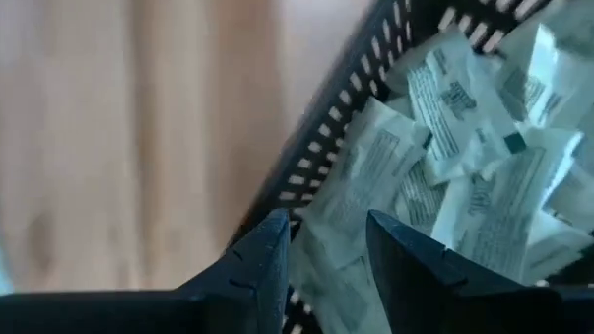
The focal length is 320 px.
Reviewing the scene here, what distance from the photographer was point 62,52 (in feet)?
0.629

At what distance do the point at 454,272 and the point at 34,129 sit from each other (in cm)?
23.3

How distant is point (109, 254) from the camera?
0.179 metres

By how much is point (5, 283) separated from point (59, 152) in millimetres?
85

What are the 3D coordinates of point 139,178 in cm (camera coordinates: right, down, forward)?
(-8.7, 0.6, 17.7)

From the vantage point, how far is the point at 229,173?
6.56 inches

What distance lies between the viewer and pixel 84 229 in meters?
0.183

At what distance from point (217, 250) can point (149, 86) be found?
0.321 ft

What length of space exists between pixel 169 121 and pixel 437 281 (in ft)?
0.512

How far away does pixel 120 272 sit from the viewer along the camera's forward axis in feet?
0.581

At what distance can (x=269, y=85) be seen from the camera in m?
0.164

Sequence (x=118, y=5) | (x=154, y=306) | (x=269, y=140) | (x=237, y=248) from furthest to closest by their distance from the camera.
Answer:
(x=118, y=5) > (x=269, y=140) > (x=237, y=248) > (x=154, y=306)

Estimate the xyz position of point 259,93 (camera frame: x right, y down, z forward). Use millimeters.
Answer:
(-19, -38, 165)

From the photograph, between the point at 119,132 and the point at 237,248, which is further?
the point at 119,132

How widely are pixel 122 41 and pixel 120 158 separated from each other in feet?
0.219

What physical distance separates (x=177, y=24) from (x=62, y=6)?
0.079 meters

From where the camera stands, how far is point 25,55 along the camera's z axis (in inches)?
7.76

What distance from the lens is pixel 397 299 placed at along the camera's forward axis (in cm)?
8.1

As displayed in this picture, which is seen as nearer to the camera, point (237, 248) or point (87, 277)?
point (237, 248)

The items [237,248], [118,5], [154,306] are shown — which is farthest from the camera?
[118,5]

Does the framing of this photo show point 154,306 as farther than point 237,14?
No

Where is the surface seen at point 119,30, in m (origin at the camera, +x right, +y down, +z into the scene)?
(-0.102, -0.079, 0.184)

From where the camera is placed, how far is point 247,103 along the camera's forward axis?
16.6 centimetres
